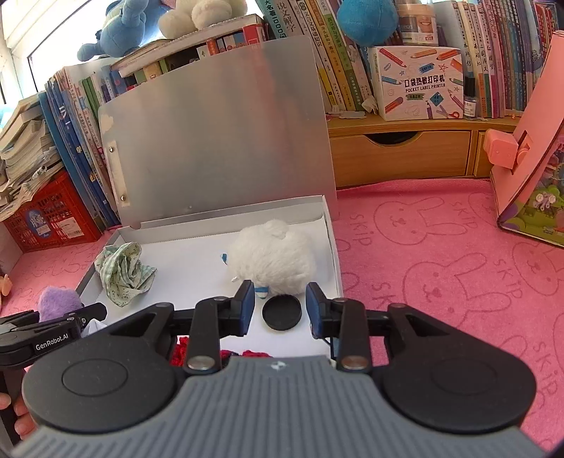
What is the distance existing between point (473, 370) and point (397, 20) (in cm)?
34.6

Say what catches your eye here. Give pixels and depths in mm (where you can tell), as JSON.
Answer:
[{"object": "white plush", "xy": [273, 257], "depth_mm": 223}, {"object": "box", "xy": [197, 261], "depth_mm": 292}, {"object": "black cap", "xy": [282, 312], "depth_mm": 213}, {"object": "pink toy house", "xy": [532, 155]}]

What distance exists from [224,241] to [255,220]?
1.77 inches

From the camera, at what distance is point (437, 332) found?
6.7 cm

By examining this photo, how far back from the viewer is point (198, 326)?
0.075 m

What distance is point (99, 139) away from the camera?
326 millimetres

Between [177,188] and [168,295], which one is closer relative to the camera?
[168,295]

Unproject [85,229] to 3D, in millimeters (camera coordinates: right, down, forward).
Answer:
(-349, 10, 382)

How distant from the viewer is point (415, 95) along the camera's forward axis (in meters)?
0.263

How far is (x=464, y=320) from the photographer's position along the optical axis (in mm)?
169

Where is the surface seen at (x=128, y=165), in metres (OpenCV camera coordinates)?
(-0.214, -0.083, 0.324)

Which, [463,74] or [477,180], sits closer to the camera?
[463,74]

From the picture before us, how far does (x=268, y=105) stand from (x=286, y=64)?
0.052 meters

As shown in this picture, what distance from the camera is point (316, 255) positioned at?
0.251 meters

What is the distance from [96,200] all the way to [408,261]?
1.536 feet

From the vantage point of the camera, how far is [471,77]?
235 millimetres

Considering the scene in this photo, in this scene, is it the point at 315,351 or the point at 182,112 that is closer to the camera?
the point at 315,351

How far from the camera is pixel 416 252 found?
24.0 centimetres
